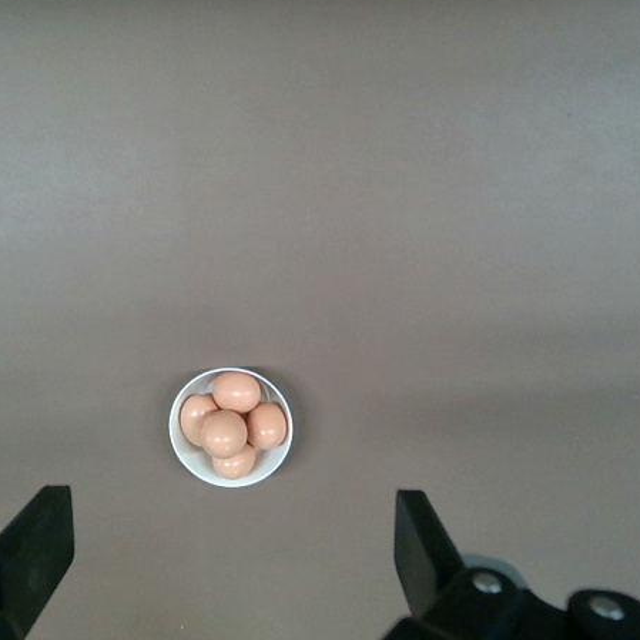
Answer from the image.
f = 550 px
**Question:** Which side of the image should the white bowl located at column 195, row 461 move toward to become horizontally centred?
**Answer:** Right.

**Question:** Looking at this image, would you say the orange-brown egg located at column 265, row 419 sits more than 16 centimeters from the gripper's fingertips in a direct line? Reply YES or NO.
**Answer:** YES.

